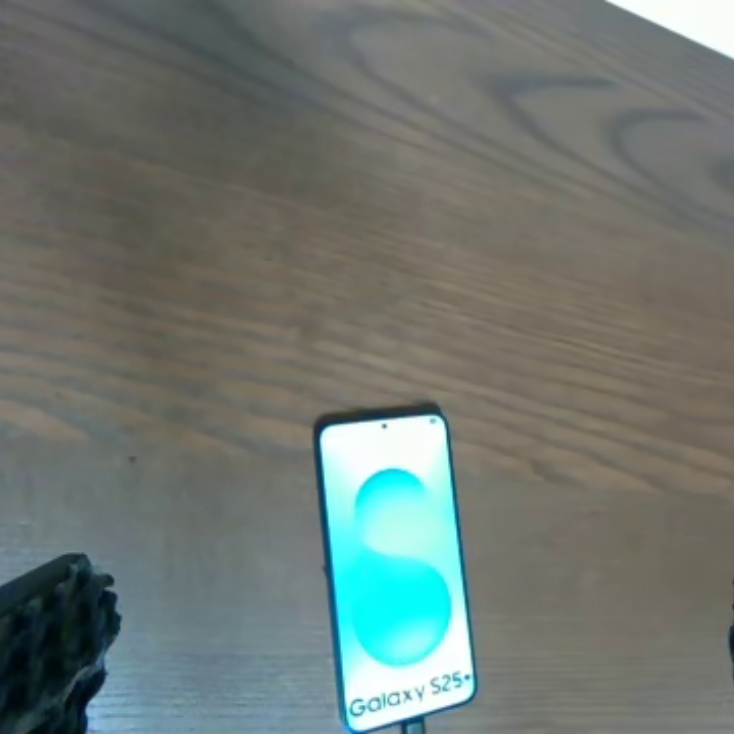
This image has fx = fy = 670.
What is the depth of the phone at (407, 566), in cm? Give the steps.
True size ≈ 7.3 cm
Endpoints: (327, 575), (461, 560)
Size in pixels = sqrt((461 - 327)^2 + (575 - 560)^2) = 135 px
Depth = focal length * true size / size in pixels = 670 * 7.3 / 135 = 36.2 cm
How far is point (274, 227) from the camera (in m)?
0.354
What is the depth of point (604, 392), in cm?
43.0
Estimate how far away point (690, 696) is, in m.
0.426
